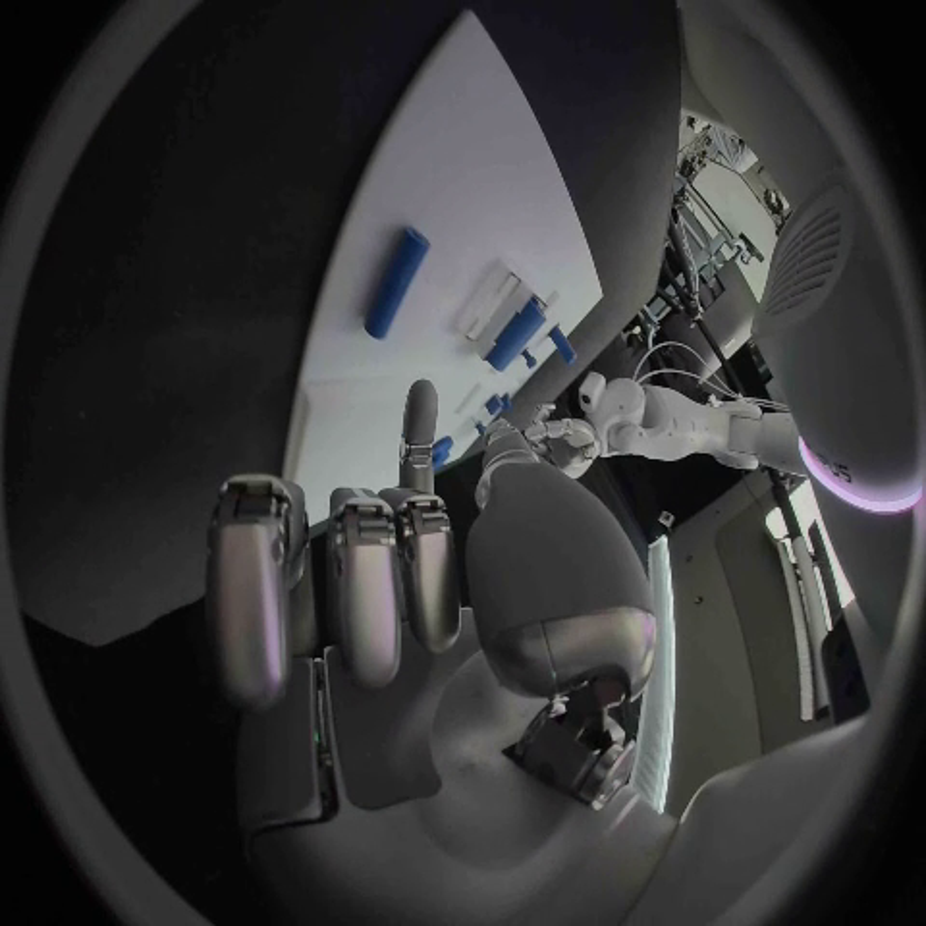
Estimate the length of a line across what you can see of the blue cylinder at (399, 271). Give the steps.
Actual size ≈ 4.9 cm
Endpoints: (370, 333), (418, 234)
Size in pixels = sqrt((418 - 370)^2 + (333 - 234)^2) = 110 px
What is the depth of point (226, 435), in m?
0.125
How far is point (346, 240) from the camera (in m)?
0.093
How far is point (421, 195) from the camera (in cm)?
9.6
